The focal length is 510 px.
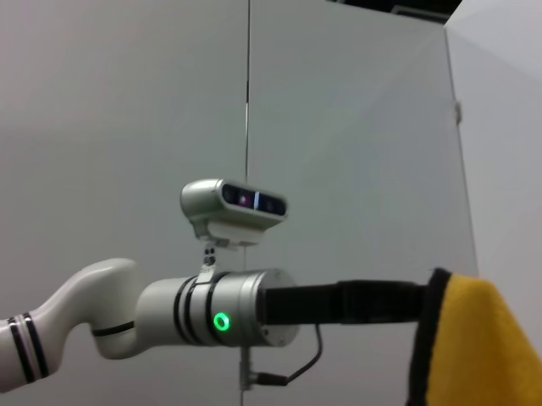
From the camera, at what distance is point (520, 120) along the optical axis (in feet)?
2.585

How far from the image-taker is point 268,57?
2.863ft

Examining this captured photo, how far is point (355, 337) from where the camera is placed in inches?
29.58

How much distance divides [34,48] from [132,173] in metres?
0.239

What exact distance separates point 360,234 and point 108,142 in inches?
16.15

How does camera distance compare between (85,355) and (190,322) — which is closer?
(190,322)

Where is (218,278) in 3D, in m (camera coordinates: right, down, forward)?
(-0.051, 0.065, 0.445)

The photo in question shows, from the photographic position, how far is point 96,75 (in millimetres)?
784

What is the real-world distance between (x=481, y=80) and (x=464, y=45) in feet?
0.313

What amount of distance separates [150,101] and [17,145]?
0.653 ft

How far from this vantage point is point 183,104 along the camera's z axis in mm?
807

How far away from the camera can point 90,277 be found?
48.0 centimetres

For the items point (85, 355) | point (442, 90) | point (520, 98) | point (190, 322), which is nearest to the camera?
point (190, 322)

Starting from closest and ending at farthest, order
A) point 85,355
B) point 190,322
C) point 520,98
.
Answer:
point 190,322 < point 85,355 < point 520,98

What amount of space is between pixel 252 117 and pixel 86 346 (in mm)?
419

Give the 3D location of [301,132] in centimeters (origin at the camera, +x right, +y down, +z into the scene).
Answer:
(4.0, -12.0, 84.8)

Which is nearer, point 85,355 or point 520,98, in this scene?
point 85,355

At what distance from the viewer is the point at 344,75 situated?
0.904 metres

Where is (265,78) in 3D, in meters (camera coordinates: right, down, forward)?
(-0.019, -0.212, 0.860)

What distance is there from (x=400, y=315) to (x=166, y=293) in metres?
0.211

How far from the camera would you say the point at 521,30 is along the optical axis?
31.25 inches

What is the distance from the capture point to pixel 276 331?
416 mm
